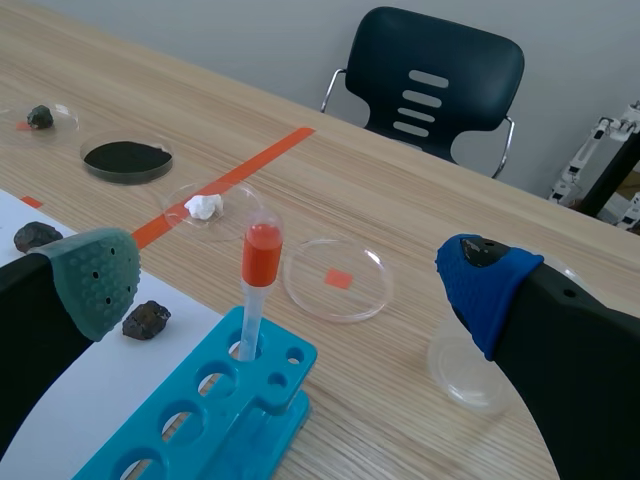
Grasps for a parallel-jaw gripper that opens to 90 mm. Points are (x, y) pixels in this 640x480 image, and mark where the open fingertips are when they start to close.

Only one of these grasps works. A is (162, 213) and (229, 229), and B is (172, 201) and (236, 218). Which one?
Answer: B

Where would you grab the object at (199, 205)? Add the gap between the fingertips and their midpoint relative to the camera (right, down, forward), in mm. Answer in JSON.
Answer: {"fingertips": [[179, 214], [229, 205]], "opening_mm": 46, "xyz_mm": [-113, -26, 365]}

